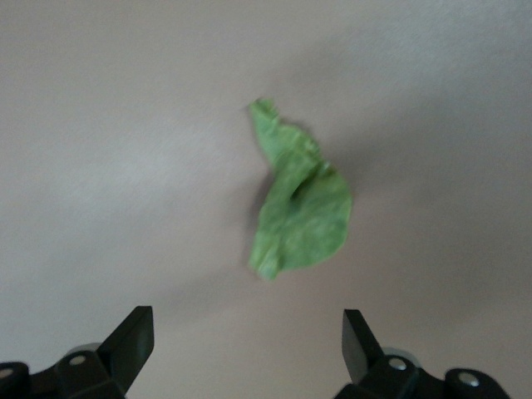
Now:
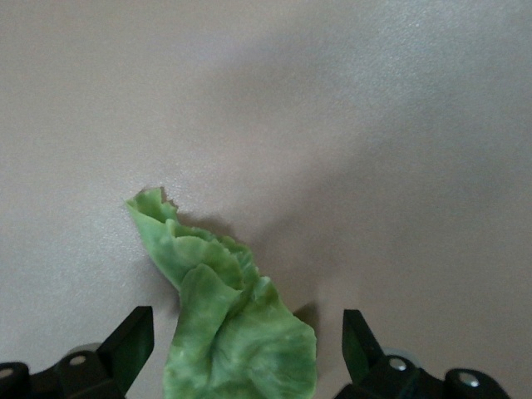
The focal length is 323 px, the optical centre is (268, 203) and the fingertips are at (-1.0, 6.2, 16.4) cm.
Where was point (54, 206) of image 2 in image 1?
[199, 105]
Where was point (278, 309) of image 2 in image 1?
[336, 178]
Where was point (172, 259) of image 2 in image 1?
[273, 142]
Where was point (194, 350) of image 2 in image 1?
[282, 196]
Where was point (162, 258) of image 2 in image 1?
[267, 141]
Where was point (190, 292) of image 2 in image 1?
[284, 162]
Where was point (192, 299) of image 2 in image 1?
[285, 166]
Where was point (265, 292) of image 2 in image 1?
[327, 170]
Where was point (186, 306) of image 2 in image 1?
[281, 170]
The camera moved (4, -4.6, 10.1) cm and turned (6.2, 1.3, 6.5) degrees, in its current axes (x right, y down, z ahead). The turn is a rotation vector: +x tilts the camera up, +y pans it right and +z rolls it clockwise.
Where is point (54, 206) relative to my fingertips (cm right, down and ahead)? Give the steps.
Match in image 1: (199, 105)
Lens distortion: small
With the camera's turn undone = (199, 105) rotated by (-6.2, -1.3, -6.5) degrees = (185, 150)
Disparity in x = 185 - 54 = 131 px
Pixels from centre = 185 - 268 = -83 px
Depth = (focal length * move right - pixels from centre * move ahead) / disparity = (323 * 4 - (-83) * 10.1) / 131 = (1292 - (-838.3)) / 131 = 2130.3 / 131 = 16.3 cm
Right of the camera = (x - centre x) * depth / focal length = (54 - 268) * 16.3 / 323 = -10.8 cm
Down from the camera = (y - centre y) * depth / focal length = (206 - 203) * 16.3 / 323 = 0.2 cm
From the fingertips = (right, down, depth) - fingertips = (-10.8, 0.2, 16.3) - (-1.0, 6.2, 16.4) = (-9.8, -6.0, -0.1) cm
Between the fingers? no
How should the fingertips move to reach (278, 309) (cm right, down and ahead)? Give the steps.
Match in image 1: (336, 178)
Lens distortion: small
With the camera's turn undone = (336, 178) rotated by (-6.2, -1.3, -6.5) degrees = (327, 206)
Disparity in y = 206 - 309 = -103 px
Pixels from centre = 206 - 203 = 3 px
Depth = (focal length * move down - pixels from centre * move ahead) / disparity = (323 * (-4.6) - 3 * 10.1) / (-103) = (-1485.8 - 30.3) / (-103) = -1516.1 / (-103) = 14.7 cm
Right of the camera = (x - centre x) * depth / focal length = (278 - 268) * 14.7 / 323 = 0.5 cm
Down from the camera = (y - centre y) * depth / focal length = (309 - 203) * 14.7 / 323 = 4.8 cm
From the fingertips = (right, down, depth) - fingertips = (0.5, 4.8, 14.7) - (-1.0, 6.2, 16.4) = (1.5, -1.4, -1.7) cm
Between the fingers? maybe
